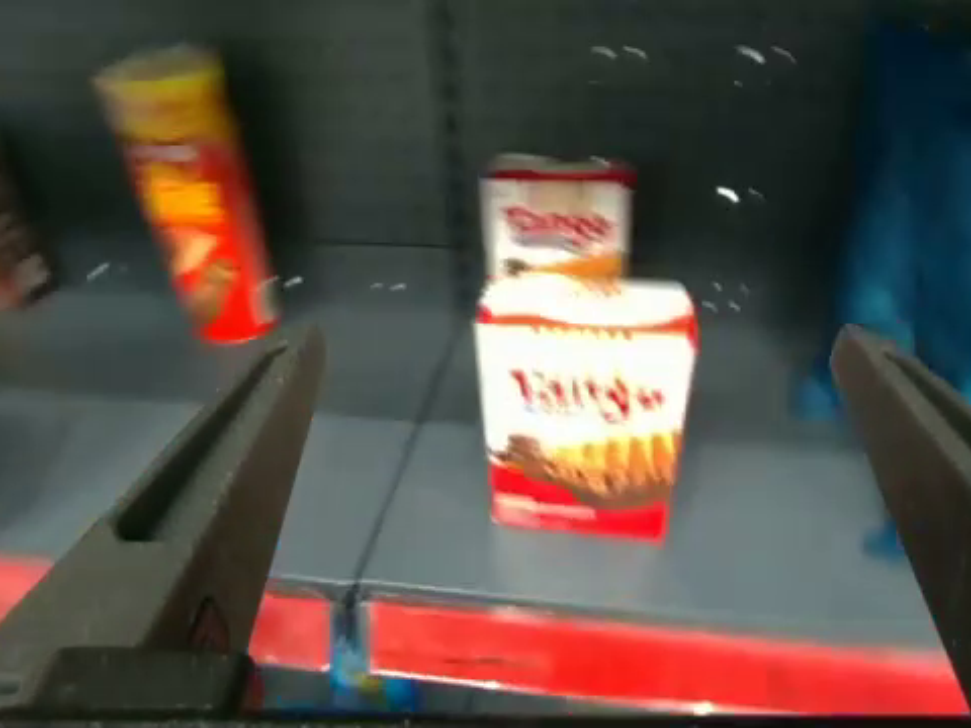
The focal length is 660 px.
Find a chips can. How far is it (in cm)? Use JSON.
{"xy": [164, 87], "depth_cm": 43.5}
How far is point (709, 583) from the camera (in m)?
0.345
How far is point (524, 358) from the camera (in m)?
0.336
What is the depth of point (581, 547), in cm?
36.8
